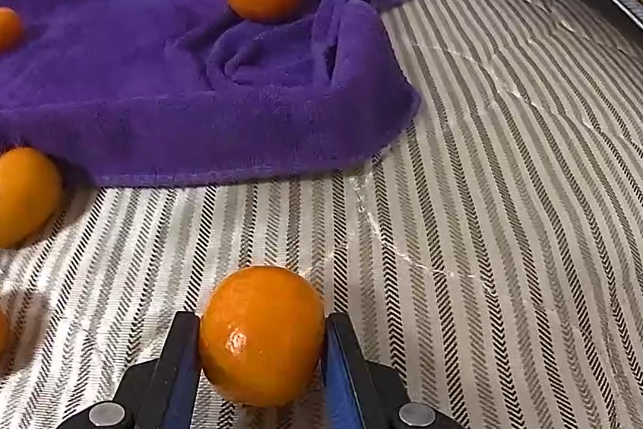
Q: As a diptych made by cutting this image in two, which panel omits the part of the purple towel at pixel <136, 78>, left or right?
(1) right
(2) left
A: (1) right
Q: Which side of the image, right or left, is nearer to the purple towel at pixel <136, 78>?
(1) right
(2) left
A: (2) left
